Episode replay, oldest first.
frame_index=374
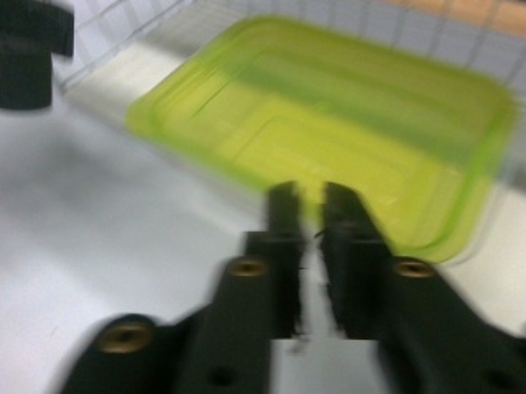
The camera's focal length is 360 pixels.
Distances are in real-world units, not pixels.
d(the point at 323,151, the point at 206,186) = 8cm
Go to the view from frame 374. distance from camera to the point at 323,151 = 18cm
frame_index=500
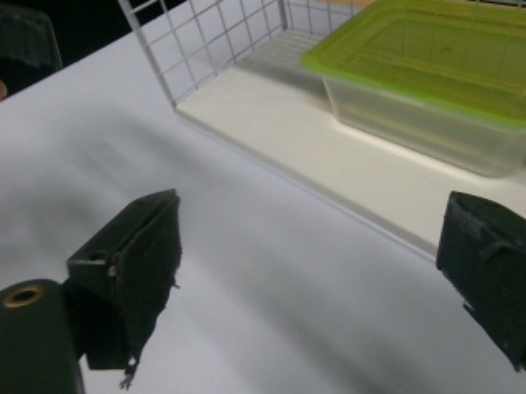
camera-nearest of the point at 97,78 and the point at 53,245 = the point at 53,245
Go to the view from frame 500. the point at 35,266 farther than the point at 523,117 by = 9cm
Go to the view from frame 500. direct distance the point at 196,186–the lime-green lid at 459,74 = 21cm
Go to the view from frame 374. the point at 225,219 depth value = 21cm
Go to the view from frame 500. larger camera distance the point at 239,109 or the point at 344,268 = the point at 239,109
